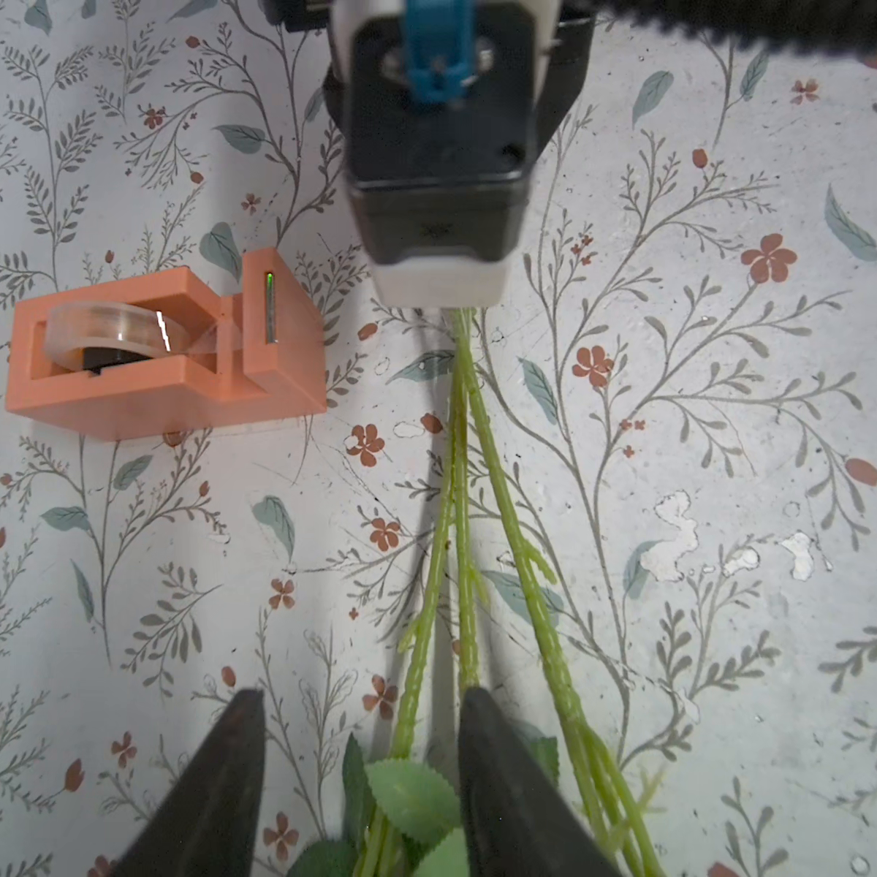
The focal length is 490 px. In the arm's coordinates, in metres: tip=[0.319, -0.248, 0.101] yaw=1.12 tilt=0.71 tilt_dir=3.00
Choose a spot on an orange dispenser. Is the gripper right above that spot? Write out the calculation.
Orange dispenser: at (249, 367)
Going straight down, the gripper lands at: (441, 627)
Gap right in the picture ≈ -0.057 m
Gap up in the picture ≈ 0.087 m
Picture right, in the arm's axes = (cos(yaw), sin(yaw)) = (cos(1.12), sin(1.12)) = (0.436, 0.900)
Picture up, in the arm's axes = (-sin(yaw), cos(yaw)) = (-0.900, 0.436)
Move = gap right · picture right + gap up · picture up = -0.057 · (0.436, 0.900) + 0.087 · (-0.900, 0.436) = (-0.103, -0.013) m
Target = tip + move = (0.319, -0.248) + (-0.103, -0.013) = (0.216, -0.261) m
Length of the move = √((-0.103)² + (-0.013)²) = 0.104 m
Lined up (within 0.02 m)? 0.104 ≥ 0.02, so no
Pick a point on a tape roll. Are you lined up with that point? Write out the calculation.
Tape roll: at (83, 324)
Going straight down, the gripper lands at: (441, 627)
Gap right in the picture ≈ -0.115 m
Gap up in the picture ≈ 0.101 m
Picture right, in the arm's axes = (cos(yaw), sin(yaw)) = (cos(1.12), sin(1.12)) = (0.436, 0.900)
Picture up, in the arm's axes = (-sin(yaw), cos(yaw)) = (-0.900, 0.436)
Move = gap right · picture right + gap up · picture up = -0.115 · (0.436, 0.900) + 0.101 · (-0.900, 0.436) = (-0.141, -0.059) m
Target = tip + move = (0.319, -0.248) + (-0.141, -0.059) = (0.178, -0.307) m
Length of the move = √((-0.141)² + (-0.059)²) = 0.153 m
Lined up (within 0.02 m)? 0.153 ≥ 0.02, so no
